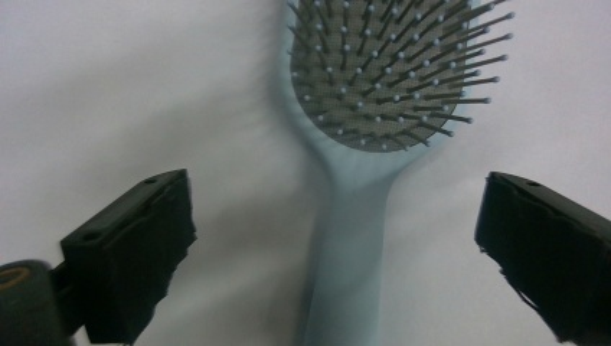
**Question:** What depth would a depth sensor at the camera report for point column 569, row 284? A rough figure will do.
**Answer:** Approximately 6 cm.

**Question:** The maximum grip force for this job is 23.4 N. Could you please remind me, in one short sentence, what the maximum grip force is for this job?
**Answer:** The maximum grip force for this job is 23.4 N.

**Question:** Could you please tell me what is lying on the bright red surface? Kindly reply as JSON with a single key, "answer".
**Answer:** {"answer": "The surface is not bright red; it is a pale, whitish grey, and a hairbrush is lying on it."}

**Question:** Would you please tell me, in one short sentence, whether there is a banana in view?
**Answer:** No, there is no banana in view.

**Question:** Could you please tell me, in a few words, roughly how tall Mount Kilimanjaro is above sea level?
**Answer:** About 5,895 metres

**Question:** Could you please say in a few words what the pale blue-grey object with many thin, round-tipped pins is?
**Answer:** A hairbrush

